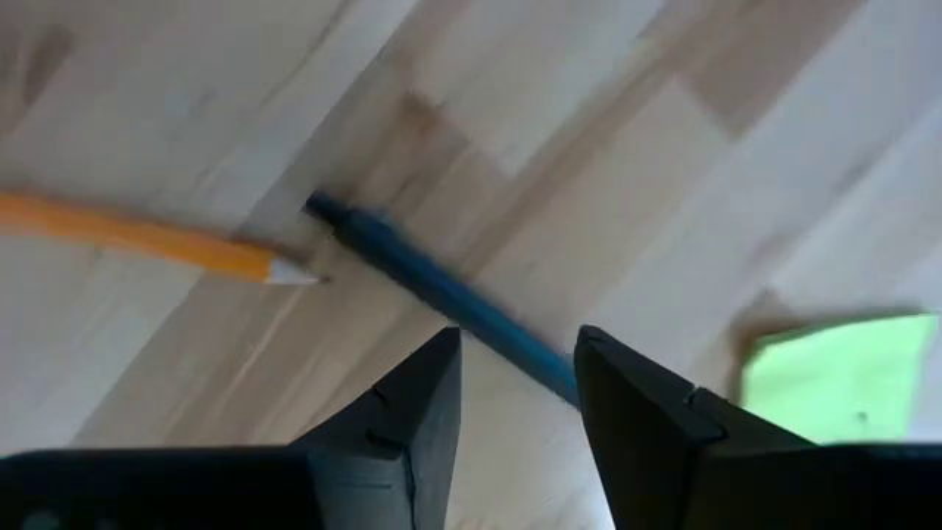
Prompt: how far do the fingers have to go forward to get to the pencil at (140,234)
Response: ~0.3 in

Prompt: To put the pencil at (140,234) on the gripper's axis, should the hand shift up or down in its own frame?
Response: up

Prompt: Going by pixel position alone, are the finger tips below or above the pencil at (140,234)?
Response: below

